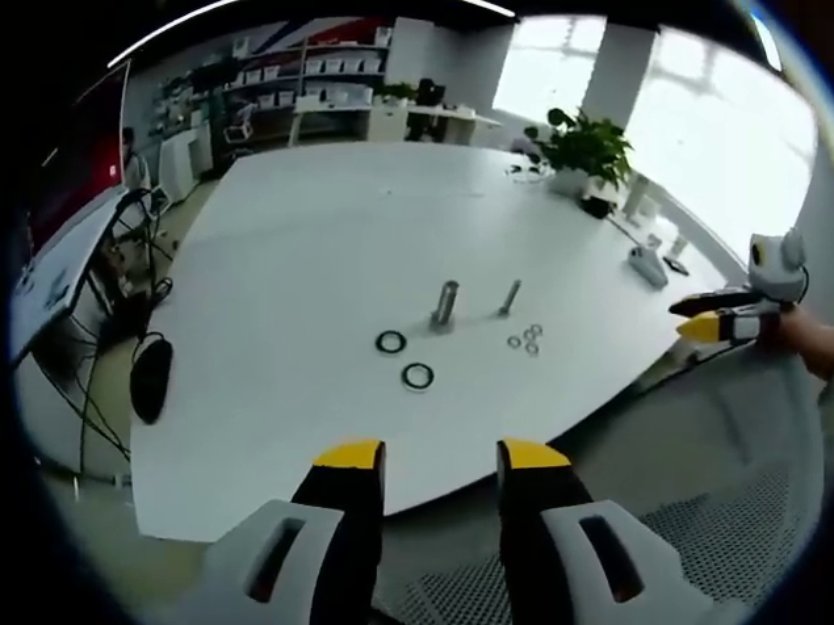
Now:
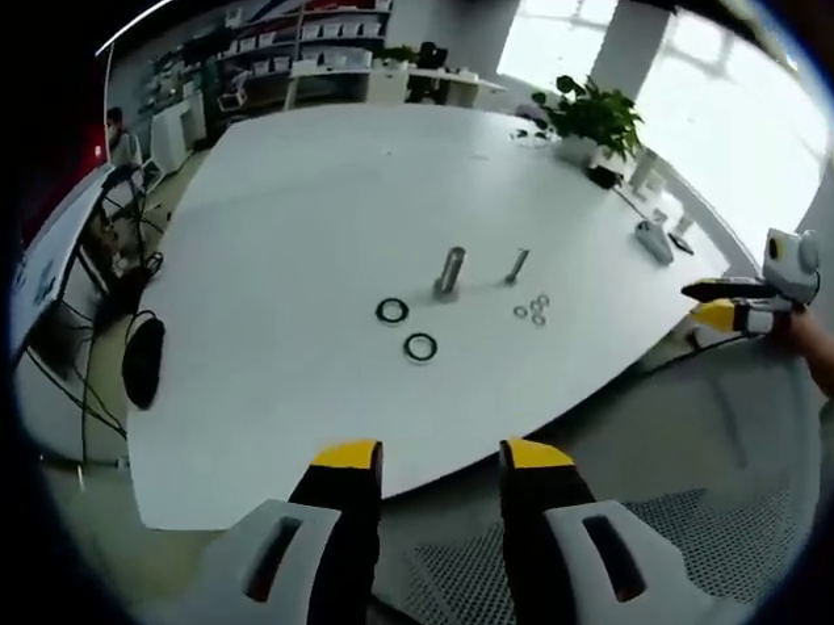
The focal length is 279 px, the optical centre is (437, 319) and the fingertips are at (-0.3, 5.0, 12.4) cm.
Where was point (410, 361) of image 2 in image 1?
[407, 389]
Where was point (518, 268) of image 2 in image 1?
[510, 300]
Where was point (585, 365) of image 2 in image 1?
[579, 389]
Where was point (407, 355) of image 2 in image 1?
[405, 383]
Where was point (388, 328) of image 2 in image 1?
[386, 359]
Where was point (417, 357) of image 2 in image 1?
[414, 385]
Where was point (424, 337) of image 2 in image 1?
[421, 367]
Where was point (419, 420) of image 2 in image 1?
[417, 443]
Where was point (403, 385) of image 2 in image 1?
[401, 411]
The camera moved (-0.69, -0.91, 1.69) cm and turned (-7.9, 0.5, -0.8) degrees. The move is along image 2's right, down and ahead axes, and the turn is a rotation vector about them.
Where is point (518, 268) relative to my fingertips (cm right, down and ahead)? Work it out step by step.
Same point in image 1: (510, 300)
Lens distortion: small
Without the rotation = (510, 300) rotated by (7.9, -0.5, 0.8) degrees = (509, 262)
Parallax in x = 509 - 518 = -9 px, too small to triangulate
Depth ~ 34.3 cm
Right of the camera ~ 10.4 cm
Down from the camera ~ -6.5 cm
Offset = (right, down, depth) - fingertips = (10.4, -6.5, 34.3) - (-0.3, 5.0, 12.4) = (10.7, -11.5, 21.9) cm
Between the fingers? no
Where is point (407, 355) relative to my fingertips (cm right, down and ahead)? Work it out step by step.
Same point in image 1: (405, 383)
Lens distortion: too large to triangulate
Depth ~ 27.9 cm
Right of the camera = (x - centre x) * depth / focal length = (407 - 437) * 27.9 / 279 = -3.0 cm
Down from the camera = (y - centre y) * depth / focal length = (355 - 319) * 27.9 / 279 = 3.6 cm
Offset = (right, down, depth) - fingertips = (-3.0, 3.6, 27.9) - (-0.3, 5.0, 12.4) = (-2.7, -1.4, 15.5) cm
Between the fingers? no
